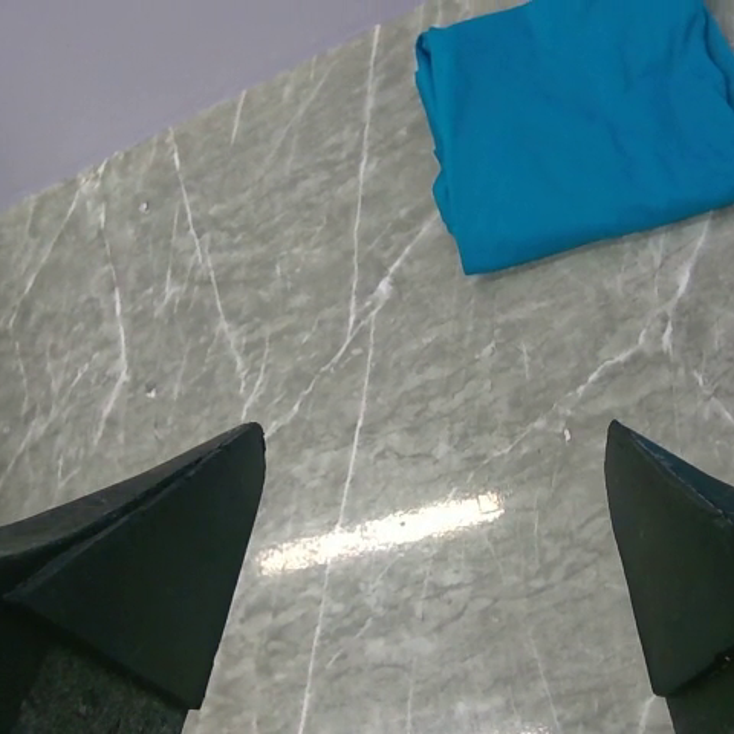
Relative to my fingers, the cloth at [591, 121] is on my right.
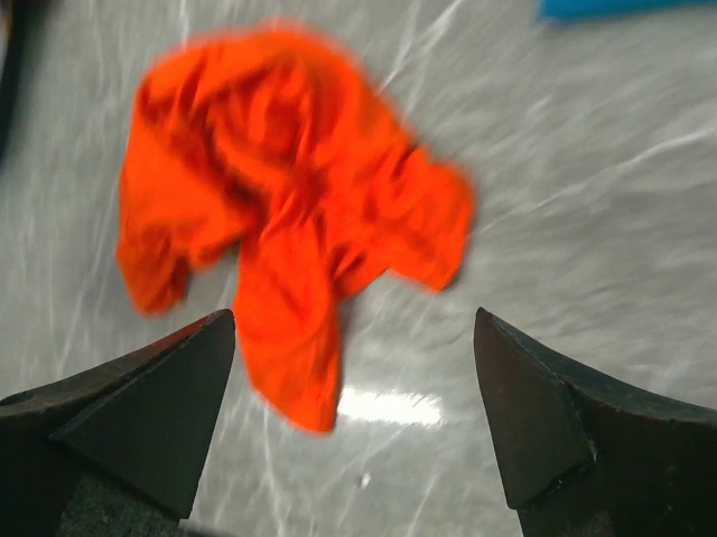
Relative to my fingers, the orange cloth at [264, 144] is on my left.
